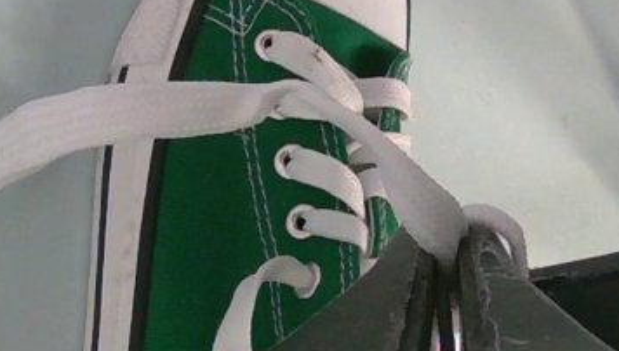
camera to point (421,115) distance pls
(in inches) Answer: 12.6
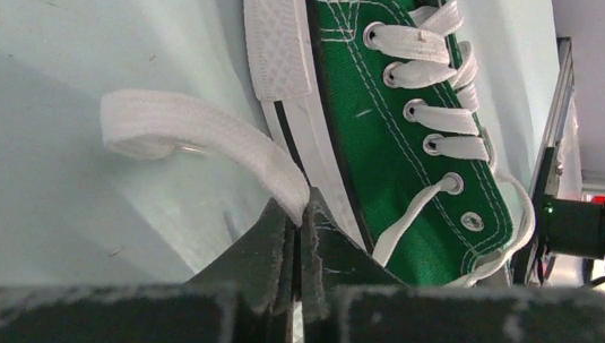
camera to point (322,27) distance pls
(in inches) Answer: 6.2
